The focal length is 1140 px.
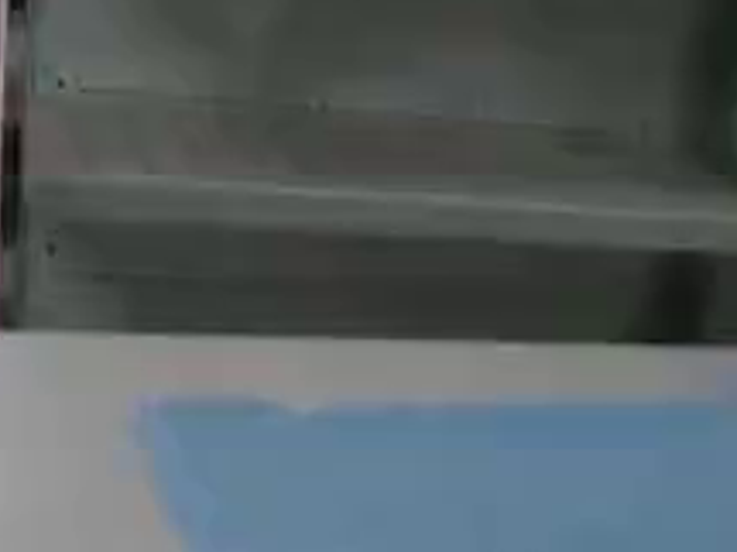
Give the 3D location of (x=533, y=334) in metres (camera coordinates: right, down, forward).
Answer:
(0.222, 0.082, 1.574)

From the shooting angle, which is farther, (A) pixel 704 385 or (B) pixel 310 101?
(B) pixel 310 101

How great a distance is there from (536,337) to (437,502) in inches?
47.33

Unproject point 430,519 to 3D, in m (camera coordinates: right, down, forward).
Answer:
(0.020, 0.082, 0.381)

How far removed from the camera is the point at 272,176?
43.31 inches

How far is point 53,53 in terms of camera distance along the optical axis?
1304 millimetres

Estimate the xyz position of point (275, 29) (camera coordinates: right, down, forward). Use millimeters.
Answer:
(-115, -297, 1379)

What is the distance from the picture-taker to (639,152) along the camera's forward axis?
4.948 feet

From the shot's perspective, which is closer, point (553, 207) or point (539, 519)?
point (539, 519)

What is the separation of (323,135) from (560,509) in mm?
942

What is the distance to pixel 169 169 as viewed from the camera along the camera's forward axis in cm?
107.3

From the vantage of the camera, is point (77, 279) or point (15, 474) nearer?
point (15, 474)

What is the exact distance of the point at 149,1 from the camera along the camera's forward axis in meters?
1.321

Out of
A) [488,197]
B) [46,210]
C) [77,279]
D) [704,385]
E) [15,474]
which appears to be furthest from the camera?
[77,279]

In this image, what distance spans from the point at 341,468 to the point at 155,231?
0.999 m

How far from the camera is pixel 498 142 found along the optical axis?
1402mm

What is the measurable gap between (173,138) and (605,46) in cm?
63.4

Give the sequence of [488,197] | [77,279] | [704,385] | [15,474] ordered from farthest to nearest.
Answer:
[77,279]
[488,197]
[704,385]
[15,474]

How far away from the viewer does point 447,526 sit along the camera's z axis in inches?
14.90

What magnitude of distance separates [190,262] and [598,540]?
1.055 meters

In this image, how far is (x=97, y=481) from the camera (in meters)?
0.370

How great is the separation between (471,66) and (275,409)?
109.1 cm

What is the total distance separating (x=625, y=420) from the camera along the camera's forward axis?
49.2 cm
